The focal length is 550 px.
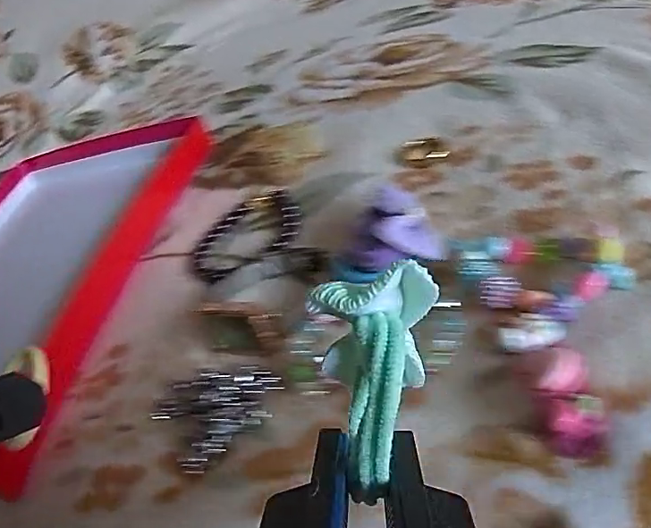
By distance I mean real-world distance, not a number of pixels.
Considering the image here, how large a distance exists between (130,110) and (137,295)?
33.8 cm

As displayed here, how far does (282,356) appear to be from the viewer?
216 mm

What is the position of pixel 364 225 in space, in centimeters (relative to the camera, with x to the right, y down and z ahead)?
(1.8, -1.8, 25.1)

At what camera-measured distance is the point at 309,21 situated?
1.703ft

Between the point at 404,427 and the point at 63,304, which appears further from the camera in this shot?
the point at 63,304

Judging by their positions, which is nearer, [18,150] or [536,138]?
[536,138]

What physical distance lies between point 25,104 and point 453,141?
1.929ft

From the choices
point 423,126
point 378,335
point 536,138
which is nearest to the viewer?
point 378,335

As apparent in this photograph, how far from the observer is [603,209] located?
214 millimetres

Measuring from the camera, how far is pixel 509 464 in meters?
0.144

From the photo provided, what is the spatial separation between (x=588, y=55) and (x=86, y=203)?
38.1cm

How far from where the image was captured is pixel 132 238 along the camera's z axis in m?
0.311

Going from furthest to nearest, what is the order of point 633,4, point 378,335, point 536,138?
point 633,4, point 536,138, point 378,335

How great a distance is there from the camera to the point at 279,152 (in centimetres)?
32.6

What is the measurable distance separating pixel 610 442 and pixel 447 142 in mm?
198

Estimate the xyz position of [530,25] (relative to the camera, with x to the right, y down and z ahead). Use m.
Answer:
(0.155, -0.187, 0.376)

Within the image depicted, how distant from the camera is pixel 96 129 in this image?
1.843 feet

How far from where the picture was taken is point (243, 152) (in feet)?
1.247

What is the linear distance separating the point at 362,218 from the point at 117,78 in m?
0.475

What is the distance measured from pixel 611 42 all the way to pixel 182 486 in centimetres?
36.7

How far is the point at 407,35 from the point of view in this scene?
422 mm

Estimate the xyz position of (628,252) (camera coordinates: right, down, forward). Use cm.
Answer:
(11.7, -0.6, 19.1)

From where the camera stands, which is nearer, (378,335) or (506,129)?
(378,335)
